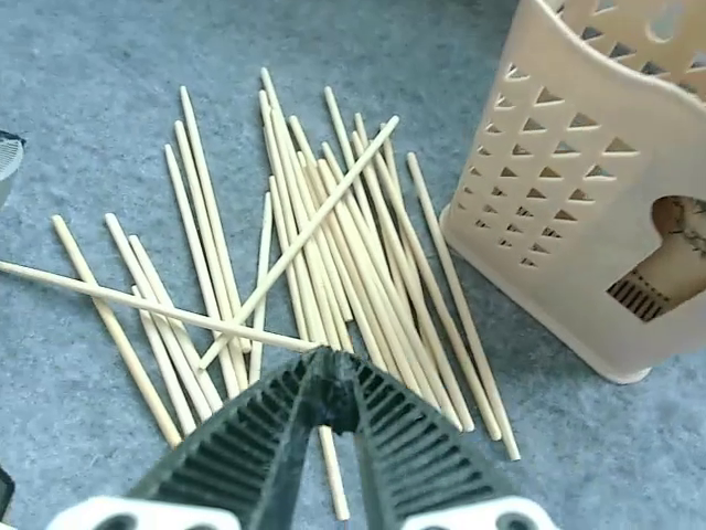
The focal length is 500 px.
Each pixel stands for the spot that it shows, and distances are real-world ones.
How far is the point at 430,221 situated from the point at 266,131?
0.12 m

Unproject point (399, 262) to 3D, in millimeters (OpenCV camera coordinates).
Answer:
(19, -2, 283)

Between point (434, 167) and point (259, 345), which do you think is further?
point (434, 167)

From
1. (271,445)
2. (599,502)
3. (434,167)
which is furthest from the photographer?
(434,167)

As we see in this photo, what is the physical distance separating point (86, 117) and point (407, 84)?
21.3 cm

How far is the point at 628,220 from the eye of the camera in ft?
0.64

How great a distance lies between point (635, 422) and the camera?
0.26 metres

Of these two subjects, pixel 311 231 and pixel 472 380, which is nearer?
pixel 472 380

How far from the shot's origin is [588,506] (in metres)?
0.24

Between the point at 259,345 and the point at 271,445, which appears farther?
the point at 259,345

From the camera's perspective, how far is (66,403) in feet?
0.79

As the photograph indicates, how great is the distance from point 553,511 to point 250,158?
10.13 inches

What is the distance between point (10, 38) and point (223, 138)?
17.2 centimetres

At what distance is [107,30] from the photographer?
0.35 meters

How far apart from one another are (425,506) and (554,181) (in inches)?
6.48

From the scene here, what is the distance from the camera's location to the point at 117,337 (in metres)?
0.25

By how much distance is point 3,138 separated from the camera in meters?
0.26

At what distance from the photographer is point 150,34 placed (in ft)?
1.16

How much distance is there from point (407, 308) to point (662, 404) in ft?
0.47

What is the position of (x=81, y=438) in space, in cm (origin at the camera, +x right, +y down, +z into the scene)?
(-13.4, 8.1, 23.4)

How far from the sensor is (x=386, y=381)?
11.1cm

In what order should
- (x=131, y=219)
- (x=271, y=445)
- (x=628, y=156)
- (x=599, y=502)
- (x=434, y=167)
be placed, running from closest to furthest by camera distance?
(x=271, y=445)
(x=628, y=156)
(x=599, y=502)
(x=131, y=219)
(x=434, y=167)

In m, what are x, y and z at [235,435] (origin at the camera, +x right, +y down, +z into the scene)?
(-0.025, 0.032, 0.094)
